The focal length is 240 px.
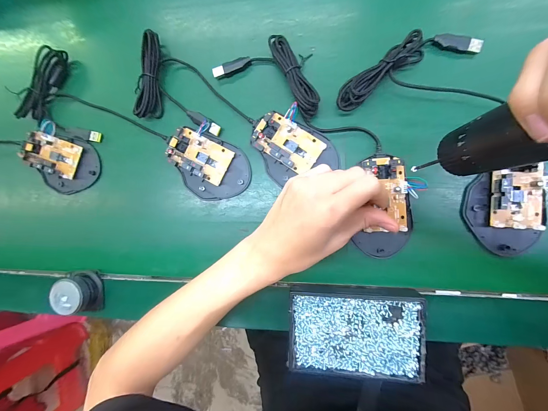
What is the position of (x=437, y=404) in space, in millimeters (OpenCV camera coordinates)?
(227, 277, 332)

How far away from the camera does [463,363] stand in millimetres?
874

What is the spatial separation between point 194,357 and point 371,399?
923 millimetres

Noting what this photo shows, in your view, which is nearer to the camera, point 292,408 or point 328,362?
point 328,362

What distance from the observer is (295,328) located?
0.261 meters

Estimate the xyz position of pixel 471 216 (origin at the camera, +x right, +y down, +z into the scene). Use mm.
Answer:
(205, 11, 248)

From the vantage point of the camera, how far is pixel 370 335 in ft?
0.823

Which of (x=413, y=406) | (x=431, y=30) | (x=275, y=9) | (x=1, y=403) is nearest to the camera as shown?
(x=431, y=30)

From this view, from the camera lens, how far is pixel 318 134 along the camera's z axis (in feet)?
0.890

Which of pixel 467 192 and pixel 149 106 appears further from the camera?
pixel 149 106

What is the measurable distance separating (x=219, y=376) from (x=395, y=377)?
99.8 cm

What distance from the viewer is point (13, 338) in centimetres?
81.7

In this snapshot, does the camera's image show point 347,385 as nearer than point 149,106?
No

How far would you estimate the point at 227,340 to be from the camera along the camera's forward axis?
39.70 inches

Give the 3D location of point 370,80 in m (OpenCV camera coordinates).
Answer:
(0.101, -0.130, 0.249)

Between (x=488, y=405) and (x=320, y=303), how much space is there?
43.68 inches

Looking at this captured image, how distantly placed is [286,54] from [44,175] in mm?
339

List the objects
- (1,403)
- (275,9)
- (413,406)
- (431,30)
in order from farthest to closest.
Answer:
1. (1,403)
2. (413,406)
3. (275,9)
4. (431,30)

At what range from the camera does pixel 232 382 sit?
1.001 m

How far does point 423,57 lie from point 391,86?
4.9cm

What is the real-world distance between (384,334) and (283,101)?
280 mm

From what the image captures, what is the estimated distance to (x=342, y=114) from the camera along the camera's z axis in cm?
27.0

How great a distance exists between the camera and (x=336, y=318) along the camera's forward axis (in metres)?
0.255
